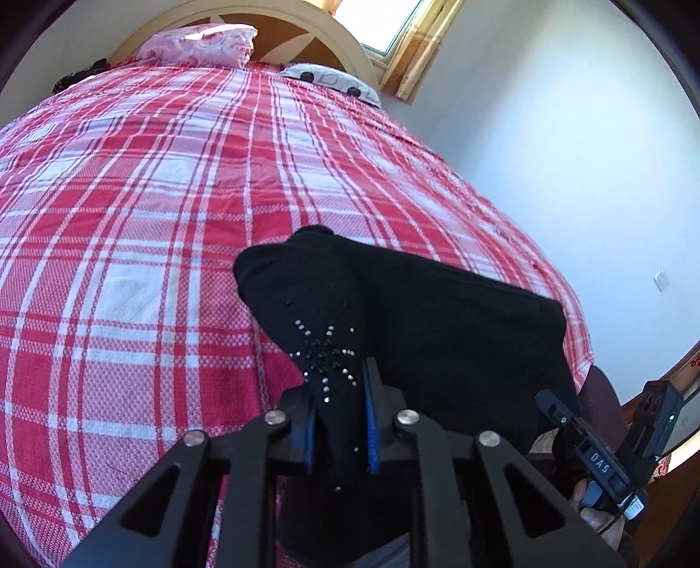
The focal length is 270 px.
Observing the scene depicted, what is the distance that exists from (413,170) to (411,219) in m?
0.344

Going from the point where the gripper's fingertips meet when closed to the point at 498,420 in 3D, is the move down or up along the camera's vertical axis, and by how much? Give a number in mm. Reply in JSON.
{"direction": "down", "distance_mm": 51}

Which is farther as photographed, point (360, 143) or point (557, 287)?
point (360, 143)

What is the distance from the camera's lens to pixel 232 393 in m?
0.127

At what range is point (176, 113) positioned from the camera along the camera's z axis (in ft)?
0.930

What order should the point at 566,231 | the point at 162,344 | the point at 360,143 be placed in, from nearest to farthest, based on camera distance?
the point at 162,344, the point at 360,143, the point at 566,231

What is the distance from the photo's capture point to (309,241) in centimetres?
14.3

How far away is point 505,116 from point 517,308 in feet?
7.034

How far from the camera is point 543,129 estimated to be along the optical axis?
1.169 m

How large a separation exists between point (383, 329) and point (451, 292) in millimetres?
54

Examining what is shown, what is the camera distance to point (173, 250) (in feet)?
0.523

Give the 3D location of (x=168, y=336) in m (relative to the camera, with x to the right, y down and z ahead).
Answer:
(-0.097, 0.021, 0.126)

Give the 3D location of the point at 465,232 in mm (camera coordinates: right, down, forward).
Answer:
(164, -88, 323)

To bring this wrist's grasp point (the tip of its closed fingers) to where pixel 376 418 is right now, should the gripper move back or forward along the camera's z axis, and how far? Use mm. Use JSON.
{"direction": "back", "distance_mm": 53}

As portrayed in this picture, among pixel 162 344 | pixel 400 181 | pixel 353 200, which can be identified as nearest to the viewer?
pixel 162 344

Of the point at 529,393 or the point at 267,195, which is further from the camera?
the point at 267,195

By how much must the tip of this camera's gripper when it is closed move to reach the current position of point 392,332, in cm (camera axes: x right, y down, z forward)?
(2.7, -1.7, 0.8)

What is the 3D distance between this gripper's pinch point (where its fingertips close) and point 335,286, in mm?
41

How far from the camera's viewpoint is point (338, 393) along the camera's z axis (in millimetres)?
91

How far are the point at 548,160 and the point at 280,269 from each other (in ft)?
6.452

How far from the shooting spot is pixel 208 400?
0.387 feet

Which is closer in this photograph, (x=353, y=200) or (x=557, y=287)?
(x=353, y=200)

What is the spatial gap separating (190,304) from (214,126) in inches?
12.27

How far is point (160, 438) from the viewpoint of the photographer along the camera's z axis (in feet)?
0.308

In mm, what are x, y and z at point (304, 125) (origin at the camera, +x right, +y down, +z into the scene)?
(-73, -336, 439)

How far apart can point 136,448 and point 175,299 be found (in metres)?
0.091

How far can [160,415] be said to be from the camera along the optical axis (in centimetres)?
10.0
